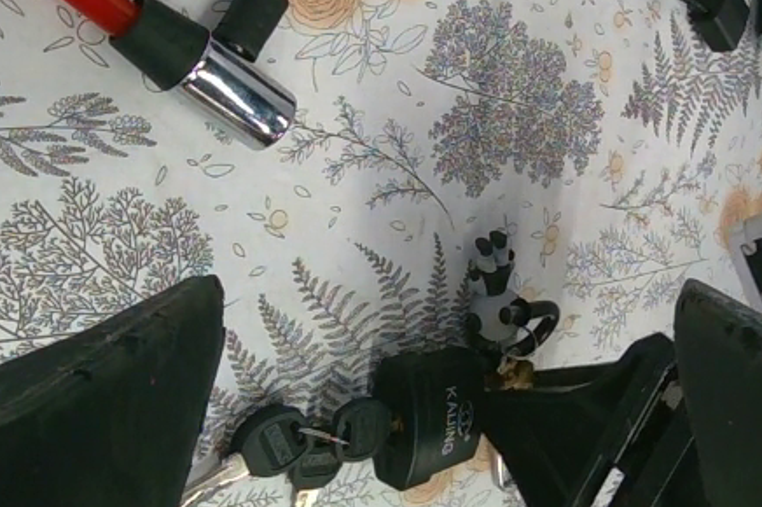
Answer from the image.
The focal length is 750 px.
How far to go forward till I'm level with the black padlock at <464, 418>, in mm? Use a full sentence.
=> The approach depth from the fingertips to the black padlock at <464, 418> is about 62 millimetres.
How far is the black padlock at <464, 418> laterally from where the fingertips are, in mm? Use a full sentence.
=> For the fingers to line up with the black padlock at <464, 418>, the hand should shift 7 millimetres to the right.
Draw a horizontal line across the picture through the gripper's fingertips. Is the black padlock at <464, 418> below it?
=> Yes.
